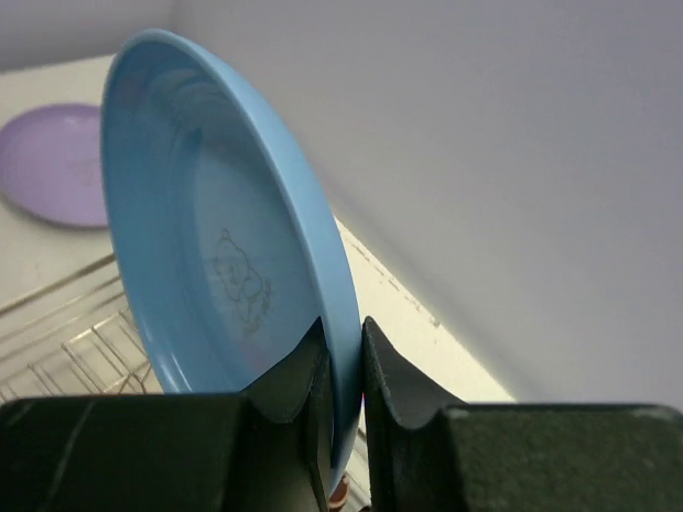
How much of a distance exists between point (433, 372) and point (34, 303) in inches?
19.23

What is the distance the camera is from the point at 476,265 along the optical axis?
615 mm

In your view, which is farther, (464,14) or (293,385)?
(464,14)

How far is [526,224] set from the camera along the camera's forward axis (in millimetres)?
539

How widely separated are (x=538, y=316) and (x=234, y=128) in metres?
0.543

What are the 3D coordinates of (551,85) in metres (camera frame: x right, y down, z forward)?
(0.222, -0.180, 0.452)

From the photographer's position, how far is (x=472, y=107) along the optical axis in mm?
515

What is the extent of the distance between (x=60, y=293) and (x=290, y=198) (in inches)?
18.07

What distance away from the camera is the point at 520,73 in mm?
465

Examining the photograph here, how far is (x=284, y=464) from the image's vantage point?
0.049m

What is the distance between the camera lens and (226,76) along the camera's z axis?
0.124 meters

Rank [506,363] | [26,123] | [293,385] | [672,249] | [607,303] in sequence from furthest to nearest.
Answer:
[506,363], [26,123], [607,303], [672,249], [293,385]

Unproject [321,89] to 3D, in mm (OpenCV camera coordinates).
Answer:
(-30, -246, 643)

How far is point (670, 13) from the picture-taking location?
1.217 feet

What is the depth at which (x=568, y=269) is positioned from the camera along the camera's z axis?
53.2cm

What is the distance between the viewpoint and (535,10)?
430mm

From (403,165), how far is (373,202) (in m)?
0.086

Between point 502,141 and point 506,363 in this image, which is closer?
point 502,141

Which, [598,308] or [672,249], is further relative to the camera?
[598,308]

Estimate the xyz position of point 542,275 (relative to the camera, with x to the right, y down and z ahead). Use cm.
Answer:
(26.3, 2.6, 55.9)

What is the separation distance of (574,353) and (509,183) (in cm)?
25.5

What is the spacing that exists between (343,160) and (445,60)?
0.224m

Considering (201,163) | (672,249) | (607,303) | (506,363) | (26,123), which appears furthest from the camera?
(506,363)
